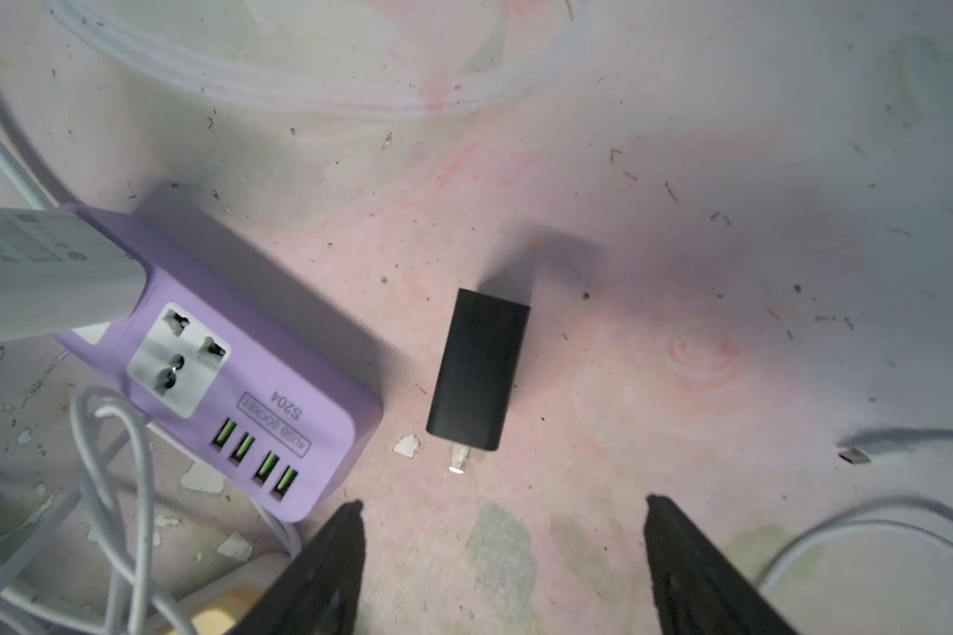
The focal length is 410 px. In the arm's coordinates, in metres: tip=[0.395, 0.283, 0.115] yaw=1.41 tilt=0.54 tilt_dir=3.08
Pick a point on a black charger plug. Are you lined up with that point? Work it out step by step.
Black charger plug: at (478, 372)
Spot straight below the gripper: (509, 415)
Error right in the picture ≈ -0.010 m
Error up in the picture ≈ 0.024 m
Picture right, in the arm's axes = (cos(yaw), sin(yaw)) = (cos(1.41), sin(1.41)) = (0.160, 0.987)
Picture up, in the arm's axes = (-sin(yaw), cos(yaw)) = (-0.987, 0.160)
Move = error right × picture right + error up × picture up = -0.010 × (0.160, 0.987) + 0.024 × (-0.987, 0.160) = (-0.025, -0.006) m
Goal = tip + move = (0.395, 0.283) + (-0.025, -0.006) = (0.370, 0.277) m
Length of the move = √((-0.025)² + (-0.006)²) = 0.026 m
Lined up (within 0.02 m)? 0.026 ≥ 0.02, so no
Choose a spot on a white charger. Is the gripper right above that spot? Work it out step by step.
White charger: at (10, 277)
Spot straight below the gripper: (509, 415)
Error right in the picture ≈ -0.151 m
Error up in the picture ≈ 0.052 m
Picture right, in the arm's axes = (cos(yaw), sin(yaw)) = (cos(1.41), sin(1.41)) = (0.160, 0.987)
Picture up, in the arm's axes = (-sin(yaw), cos(yaw)) = (-0.987, 0.160)
Move = error right × picture right + error up × picture up = -0.151 × (0.160, 0.987) + 0.052 × (-0.987, 0.160) = (-0.075, -0.141) m
Goal = tip + move = (0.395, 0.283) + (-0.075, -0.141) = (0.320, 0.142) m
Length of the move = √((-0.075)² + (-0.141)²) = 0.160 m
Lined up (within 0.02 m)? 0.160 ≥ 0.02, so no
